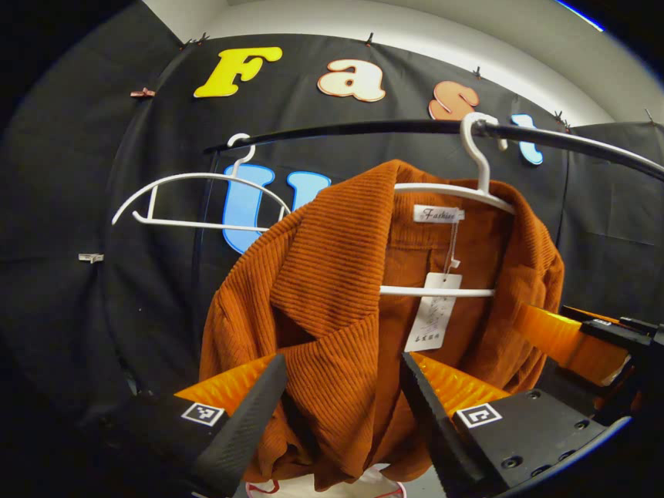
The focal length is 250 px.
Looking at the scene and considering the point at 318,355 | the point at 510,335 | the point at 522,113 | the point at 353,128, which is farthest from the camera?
the point at 522,113

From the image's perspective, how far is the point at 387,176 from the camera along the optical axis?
155mm

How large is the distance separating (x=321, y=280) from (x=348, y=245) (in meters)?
0.030

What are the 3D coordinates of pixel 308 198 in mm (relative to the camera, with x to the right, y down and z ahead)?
(-69, -162, 682)

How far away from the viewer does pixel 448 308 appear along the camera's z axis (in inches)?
7.86

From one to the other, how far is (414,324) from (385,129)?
0.224m

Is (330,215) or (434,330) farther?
(434,330)

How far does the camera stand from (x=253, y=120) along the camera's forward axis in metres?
0.667

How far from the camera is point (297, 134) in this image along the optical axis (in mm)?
297

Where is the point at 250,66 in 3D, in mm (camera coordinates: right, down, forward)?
(-323, -772, 644)

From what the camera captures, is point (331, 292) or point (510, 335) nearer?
point (331, 292)

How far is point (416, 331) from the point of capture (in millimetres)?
199

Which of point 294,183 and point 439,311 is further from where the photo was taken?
point 294,183

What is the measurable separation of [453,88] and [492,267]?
897 millimetres

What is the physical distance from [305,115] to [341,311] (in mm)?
746

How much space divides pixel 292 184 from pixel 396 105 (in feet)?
1.517

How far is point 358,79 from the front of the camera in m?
0.662

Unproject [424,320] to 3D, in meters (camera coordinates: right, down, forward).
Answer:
(0.081, 0.072, 0.198)

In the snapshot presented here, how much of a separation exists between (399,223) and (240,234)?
0.606 meters

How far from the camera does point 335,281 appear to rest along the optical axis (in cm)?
14.7

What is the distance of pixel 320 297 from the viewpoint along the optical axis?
148mm

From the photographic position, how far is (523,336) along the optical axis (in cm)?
15.8

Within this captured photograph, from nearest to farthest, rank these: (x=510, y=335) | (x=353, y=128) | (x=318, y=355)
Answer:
1. (x=318, y=355)
2. (x=510, y=335)
3. (x=353, y=128)
